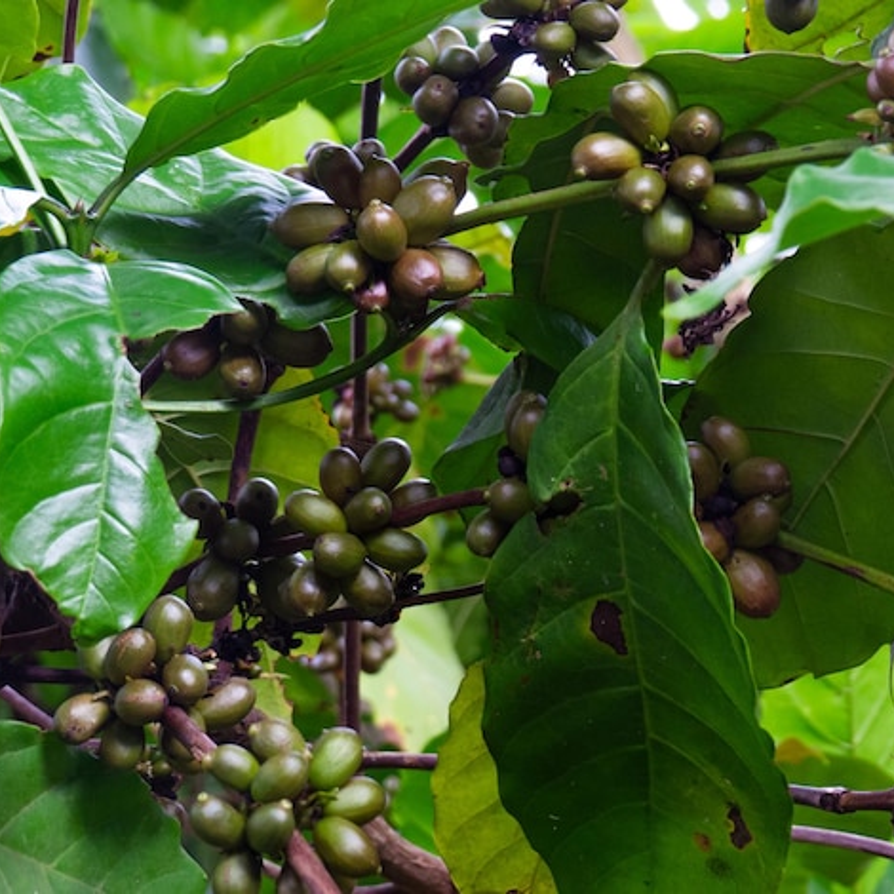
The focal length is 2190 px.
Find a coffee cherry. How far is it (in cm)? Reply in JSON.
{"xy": [309, 223], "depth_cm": 45.3}
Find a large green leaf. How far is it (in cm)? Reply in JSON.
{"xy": [622, 657], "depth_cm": 44.5}
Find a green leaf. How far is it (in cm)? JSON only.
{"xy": [875, 428], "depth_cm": 48.7}
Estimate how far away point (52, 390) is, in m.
0.404
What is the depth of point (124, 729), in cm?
43.8
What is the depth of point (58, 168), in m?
0.461
